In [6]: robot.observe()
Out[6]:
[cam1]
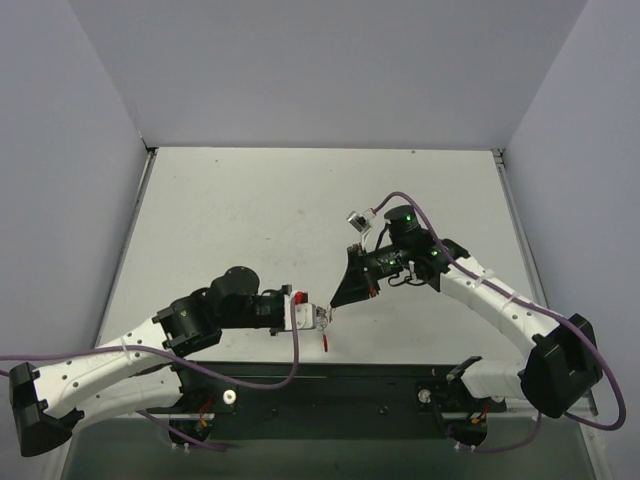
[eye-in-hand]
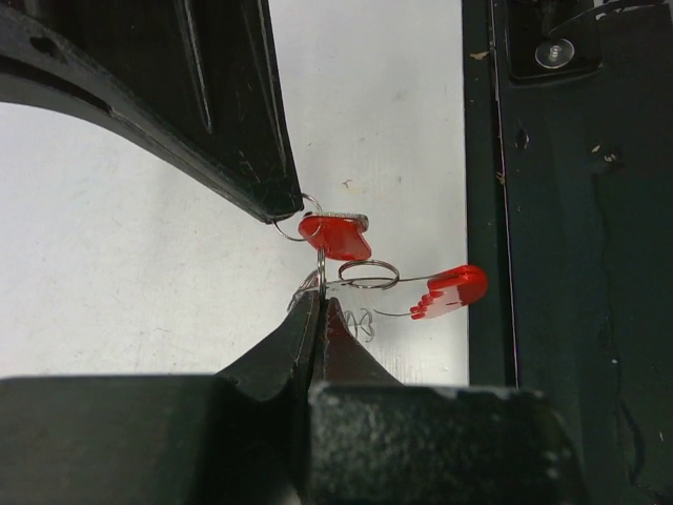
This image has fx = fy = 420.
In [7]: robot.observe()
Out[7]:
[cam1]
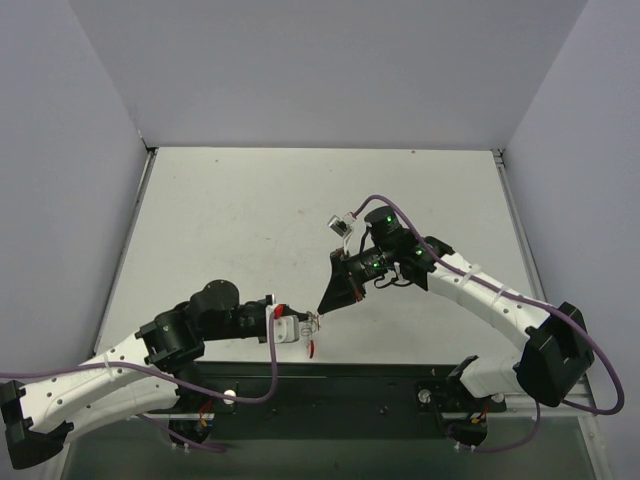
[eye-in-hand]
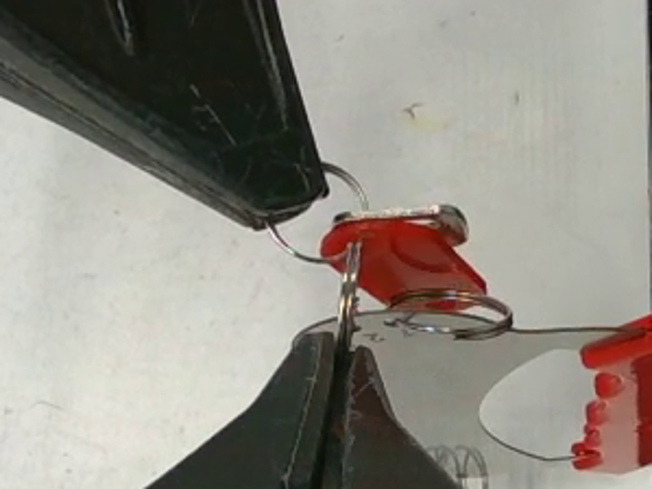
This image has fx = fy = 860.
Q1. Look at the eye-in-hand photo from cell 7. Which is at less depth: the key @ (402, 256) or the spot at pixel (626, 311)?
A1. The key @ (402, 256) is closest.

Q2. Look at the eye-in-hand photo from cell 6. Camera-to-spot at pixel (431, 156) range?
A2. Close to 36.8cm.

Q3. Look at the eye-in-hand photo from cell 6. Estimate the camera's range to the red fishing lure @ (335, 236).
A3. I'd say 15.8cm.

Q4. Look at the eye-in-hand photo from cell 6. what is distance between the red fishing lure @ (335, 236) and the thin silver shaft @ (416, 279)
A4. Best guess: 19.7cm.

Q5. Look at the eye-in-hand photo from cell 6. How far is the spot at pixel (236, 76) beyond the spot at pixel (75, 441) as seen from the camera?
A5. I'd say 10.2cm.

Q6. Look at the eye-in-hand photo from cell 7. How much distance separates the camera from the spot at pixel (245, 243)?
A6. 41.5cm or so.

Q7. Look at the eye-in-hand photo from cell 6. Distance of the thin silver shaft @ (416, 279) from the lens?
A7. The thin silver shaft @ (416, 279) sits about 34.1cm away.

